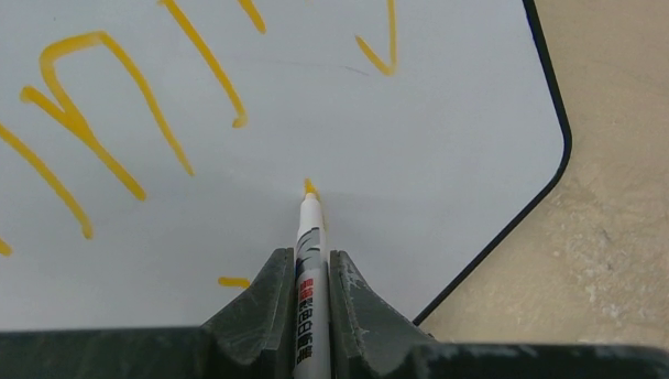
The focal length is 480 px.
Guess how far the point at (228, 18) is from the lens.
Answer:
Around 17.6 cm.
Give me the depth of the point at (437, 230).
Answer:
Around 23.2 cm.
How far back from the point at (539, 145) is the point at (525, 230) along the optical axis?
Answer:
Around 4.2 cm.
is the point at (15, 128) nearer to camera compared to the point at (431, 236)
Answer:
Yes.
If I'm looking through this camera, how far away is the point at (643, 26)?
Answer:
Around 30.4 cm.
Roughly how far is the point at (228, 18) from the point at (15, 128) in the actual scene?
Answer:
Around 8.4 cm.
